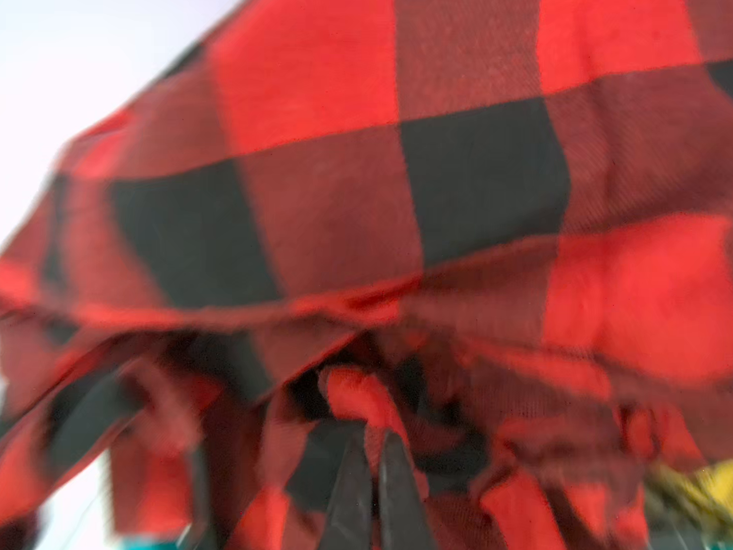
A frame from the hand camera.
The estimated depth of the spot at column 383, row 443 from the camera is 8.9 cm.
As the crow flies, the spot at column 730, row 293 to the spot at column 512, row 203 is 5.2 cm.
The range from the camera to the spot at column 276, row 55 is 8.4 cm.
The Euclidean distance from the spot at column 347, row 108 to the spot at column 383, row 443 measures 8.2 cm.
